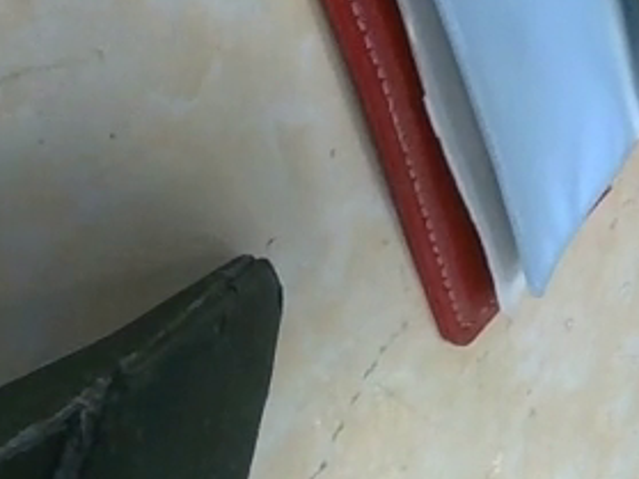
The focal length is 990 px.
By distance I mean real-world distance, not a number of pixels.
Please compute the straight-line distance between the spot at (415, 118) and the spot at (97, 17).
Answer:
2.3 in
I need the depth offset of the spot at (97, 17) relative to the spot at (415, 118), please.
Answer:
-1.5 in
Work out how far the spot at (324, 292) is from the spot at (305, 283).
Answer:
0.2 in
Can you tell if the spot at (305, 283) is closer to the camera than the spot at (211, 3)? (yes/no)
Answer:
No
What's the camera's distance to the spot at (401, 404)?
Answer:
7.6 in
